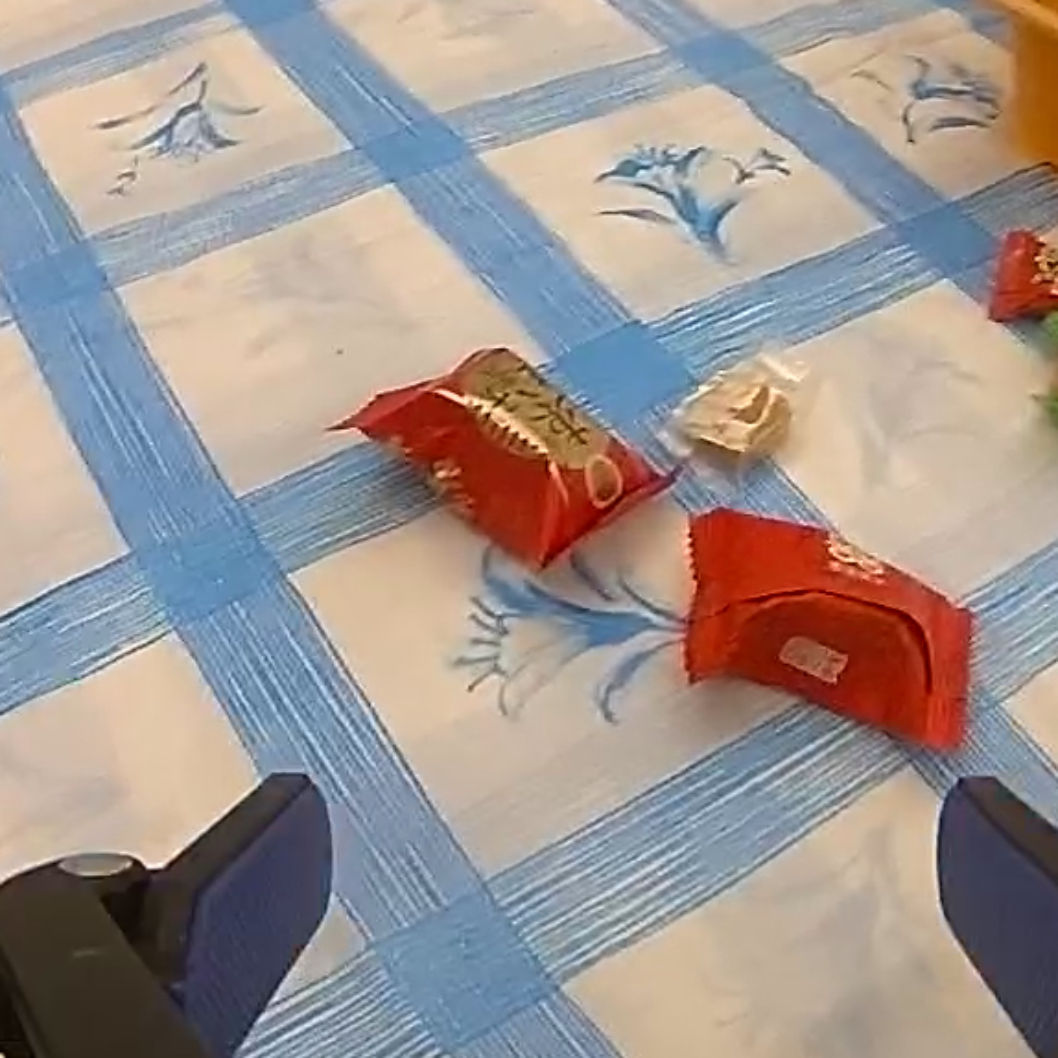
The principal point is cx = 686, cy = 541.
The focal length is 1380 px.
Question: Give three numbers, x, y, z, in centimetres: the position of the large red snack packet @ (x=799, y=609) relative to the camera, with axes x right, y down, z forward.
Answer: (3.4, 2.9, 28.0)

